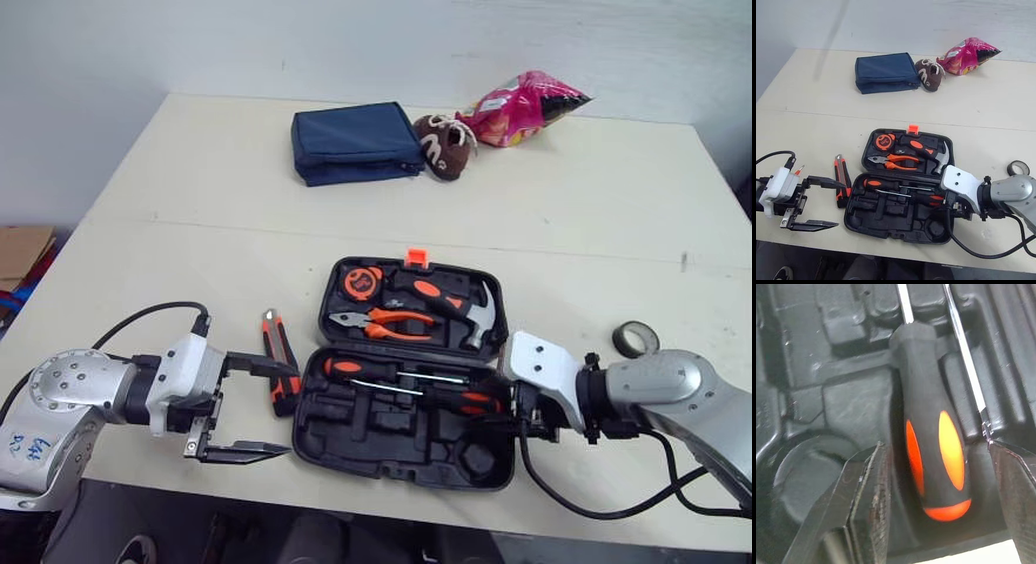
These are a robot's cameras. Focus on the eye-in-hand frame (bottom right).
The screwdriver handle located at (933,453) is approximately 2.5 centimeters in width.
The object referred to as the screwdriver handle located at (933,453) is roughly 9.1 centimeters long.
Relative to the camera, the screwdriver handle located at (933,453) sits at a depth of 9.6 centimeters.
